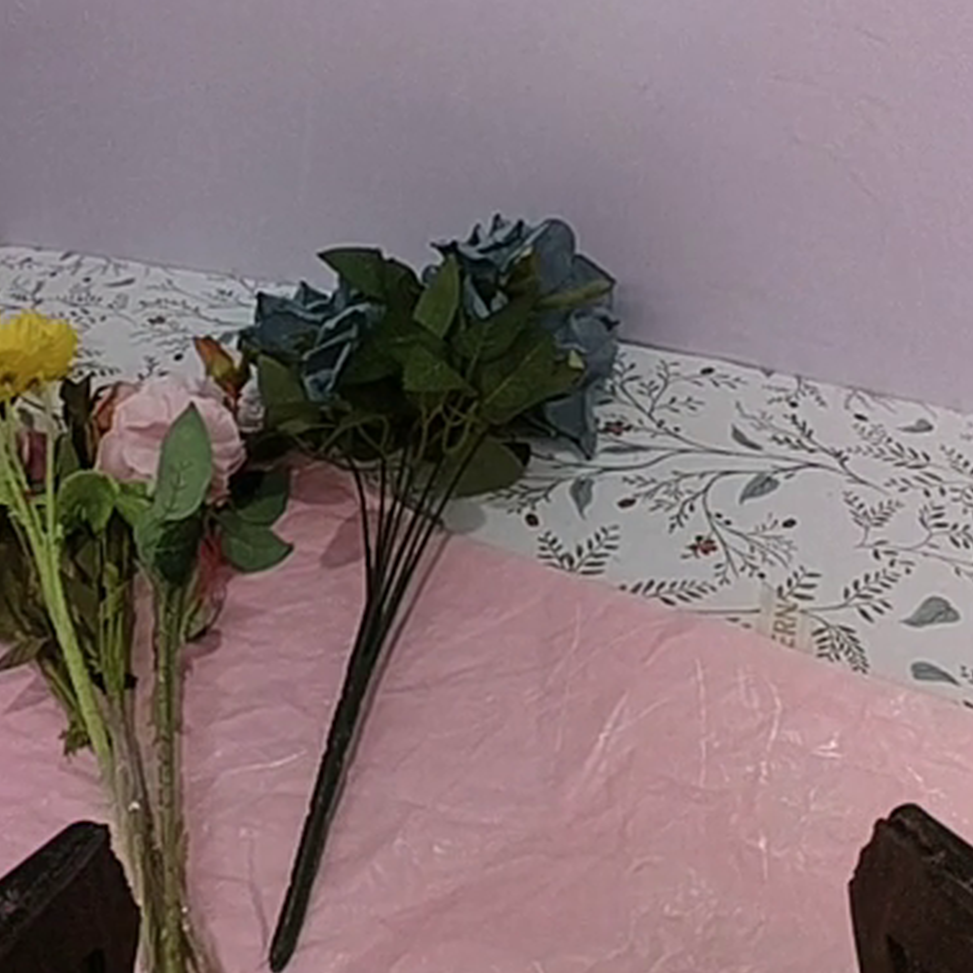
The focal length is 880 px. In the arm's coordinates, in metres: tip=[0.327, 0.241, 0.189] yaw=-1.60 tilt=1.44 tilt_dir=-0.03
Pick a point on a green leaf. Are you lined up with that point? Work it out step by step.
Green leaf: pixel (184, 456)
Where the gripper would land, going straight down: below the image
Offset right in the image ≈ -0.133 m
Offset up in the image ≈ 0.254 m
Image right, in the arm's axes = (cos(yaw), sin(yaw)) = (cos(-1.60), sin(-1.60)) = (-0.029, -1.000)
Image up, in the arm's axes = (-sin(yaw), cos(yaw)) = (1.000, -0.029)
Move = offset right × image right + offset up × image up = -0.133 × (-0.029, -1.000) + 0.254 × (1.000, -0.029) = (0.258, 0.126) m
Goal = tip + move = (0.327, 0.241) + (0.258, 0.126) = (0.585, 0.367) m
Length of the move = √(0.258² + 0.126²) = 0.287 m
Lined up (within 0.02 m)? 0.287 ≥ 0.02, so no
